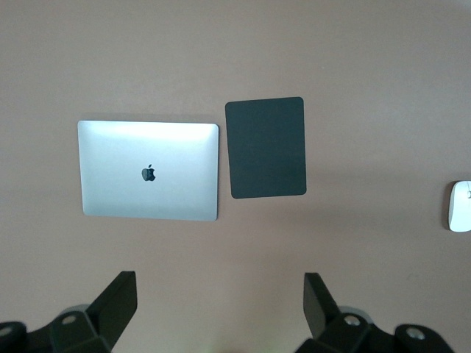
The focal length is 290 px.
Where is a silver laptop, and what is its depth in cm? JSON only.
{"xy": [144, 169], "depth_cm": 62.4}
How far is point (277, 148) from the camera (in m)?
0.614
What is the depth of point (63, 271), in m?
0.680
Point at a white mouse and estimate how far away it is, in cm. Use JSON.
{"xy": [460, 200], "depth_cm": 60.6}
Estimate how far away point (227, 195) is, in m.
0.636
